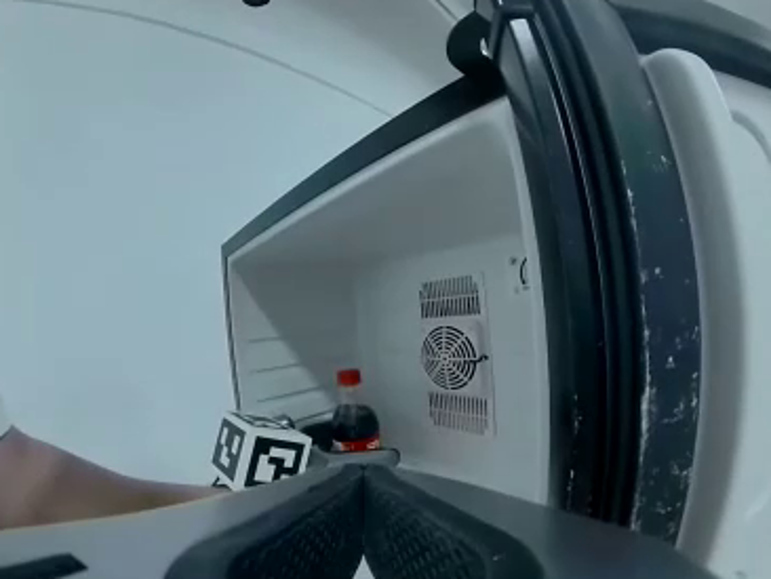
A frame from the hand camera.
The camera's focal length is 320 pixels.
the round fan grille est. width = 0.082 m.
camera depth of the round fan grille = 0.396 m.
